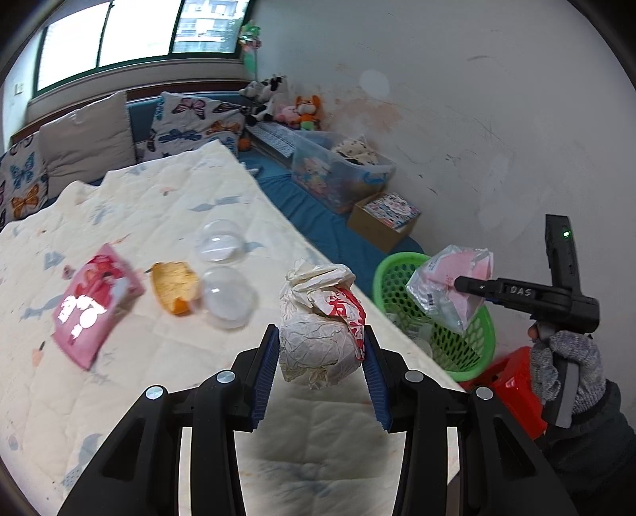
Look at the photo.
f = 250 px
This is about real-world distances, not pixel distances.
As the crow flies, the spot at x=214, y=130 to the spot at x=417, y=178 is 1.148 metres.
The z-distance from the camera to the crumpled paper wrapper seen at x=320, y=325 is 0.115 metres.
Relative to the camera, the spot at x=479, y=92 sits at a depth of 0.581 metres.
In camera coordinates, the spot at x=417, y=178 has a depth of 0.962 metres.
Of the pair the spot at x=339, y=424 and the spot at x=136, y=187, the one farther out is the spot at x=136, y=187.
